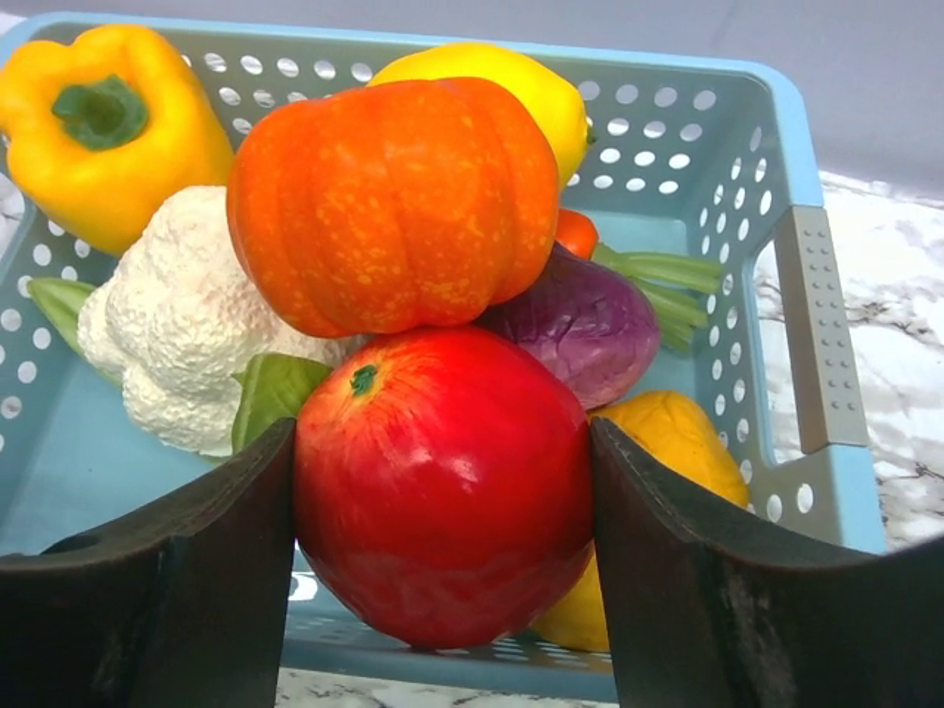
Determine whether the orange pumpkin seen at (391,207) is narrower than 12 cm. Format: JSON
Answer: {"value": true}
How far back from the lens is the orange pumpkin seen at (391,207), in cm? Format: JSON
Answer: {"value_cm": 11.2}
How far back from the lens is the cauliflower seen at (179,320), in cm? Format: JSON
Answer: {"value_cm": 16.5}
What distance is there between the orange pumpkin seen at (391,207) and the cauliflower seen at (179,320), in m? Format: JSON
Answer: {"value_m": 0.088}
